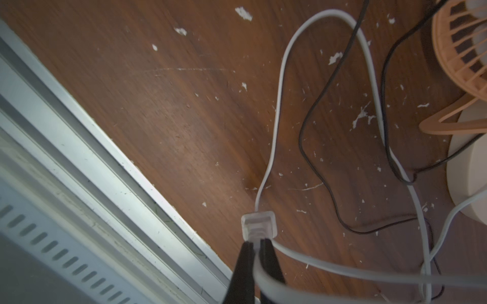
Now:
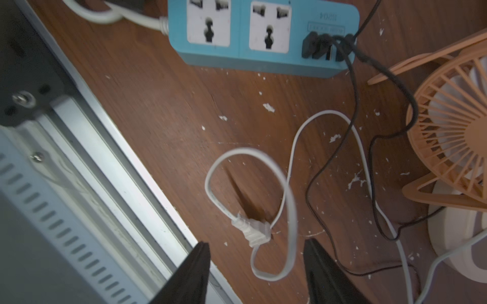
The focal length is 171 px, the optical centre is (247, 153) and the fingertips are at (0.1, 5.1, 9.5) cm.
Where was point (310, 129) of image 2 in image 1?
[302, 45]
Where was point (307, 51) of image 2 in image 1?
out of view
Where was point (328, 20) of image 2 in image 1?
out of view
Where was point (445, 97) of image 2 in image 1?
out of view
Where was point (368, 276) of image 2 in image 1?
[376, 233]
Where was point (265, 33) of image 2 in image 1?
out of view
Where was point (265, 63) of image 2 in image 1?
out of view
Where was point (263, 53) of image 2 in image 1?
out of view
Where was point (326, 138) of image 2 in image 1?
[323, 58]
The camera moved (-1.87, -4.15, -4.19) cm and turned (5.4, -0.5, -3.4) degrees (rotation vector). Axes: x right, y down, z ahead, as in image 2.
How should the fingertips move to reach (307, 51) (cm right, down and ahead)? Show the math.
Match in image 1: out of view, so can't triangulate
Depth ~ 13.5 cm
Right of the camera ~ 4.7 cm
Down from the camera ~ -7.5 cm
From the fingertips = (right, down, depth) - fingertips = (4.7, -7.5, 13.5) - (0.1, 5.1, 9.5) = (4.6, -12.6, 4.0) cm
Between the fingers? no
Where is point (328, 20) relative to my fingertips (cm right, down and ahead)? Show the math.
Match in image 1: out of view, so can't triangulate
Depth ~ 13.8 cm
Right of the camera ~ 6.5 cm
Down from the camera ~ -10.0 cm
From the fingertips = (right, down, depth) - fingertips = (6.5, -10.0, 13.8) - (0.1, 5.1, 9.5) = (6.4, -15.1, 4.3) cm
Between the fingers? no
